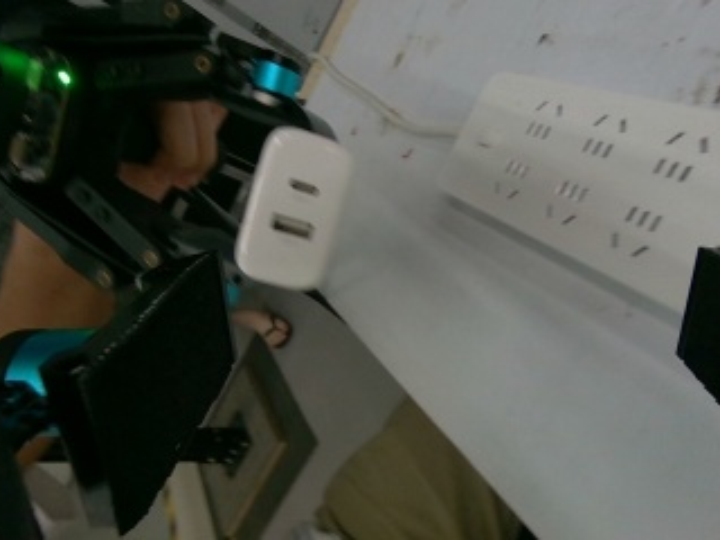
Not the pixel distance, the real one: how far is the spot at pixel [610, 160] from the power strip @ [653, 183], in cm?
The 3D distance between the spot at pixel [610, 160] and the power strip @ [653, 183] comes to 2.7 centimeters.
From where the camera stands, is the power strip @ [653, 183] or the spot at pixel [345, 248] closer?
Of the power strip @ [653, 183] and the spot at pixel [345, 248], the lower depth value goes to the power strip @ [653, 183].
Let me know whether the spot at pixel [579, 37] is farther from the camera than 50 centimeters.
No
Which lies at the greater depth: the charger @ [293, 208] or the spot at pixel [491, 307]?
Comparing the spot at pixel [491, 307] and the charger @ [293, 208], the more distant object is the spot at pixel [491, 307].
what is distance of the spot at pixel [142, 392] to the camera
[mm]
The depth of the spot at pixel [142, 392] is 73 millimeters.
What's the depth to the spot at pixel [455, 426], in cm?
The spot at pixel [455, 426] lies at roughly 29.4 centimeters from the camera.
